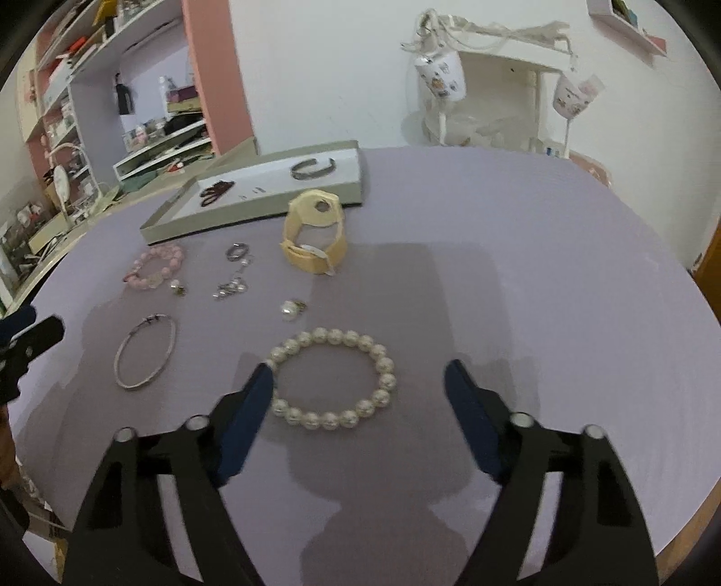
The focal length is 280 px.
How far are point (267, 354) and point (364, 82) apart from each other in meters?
0.864

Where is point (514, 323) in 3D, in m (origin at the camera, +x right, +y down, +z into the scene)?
(0.100, 0.020, 0.160)

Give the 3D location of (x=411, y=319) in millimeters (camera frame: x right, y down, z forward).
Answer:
(32, 16, 171)

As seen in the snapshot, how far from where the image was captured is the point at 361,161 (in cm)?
38.3

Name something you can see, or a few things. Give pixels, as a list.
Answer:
- pearl bracelet (333, 379)

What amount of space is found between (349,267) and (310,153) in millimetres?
289

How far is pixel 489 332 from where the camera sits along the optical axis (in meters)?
0.157

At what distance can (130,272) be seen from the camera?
245 mm

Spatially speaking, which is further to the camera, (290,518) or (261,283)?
(261,283)

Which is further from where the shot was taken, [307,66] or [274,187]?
[307,66]

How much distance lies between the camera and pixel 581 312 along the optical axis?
0.513 ft

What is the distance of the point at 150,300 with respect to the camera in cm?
21.1

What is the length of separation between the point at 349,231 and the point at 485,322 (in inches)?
5.63

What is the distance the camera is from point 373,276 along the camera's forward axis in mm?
202

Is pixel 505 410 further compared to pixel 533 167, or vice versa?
pixel 533 167

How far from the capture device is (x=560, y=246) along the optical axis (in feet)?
0.688

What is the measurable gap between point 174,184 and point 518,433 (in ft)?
2.502

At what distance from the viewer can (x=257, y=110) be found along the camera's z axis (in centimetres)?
74.0
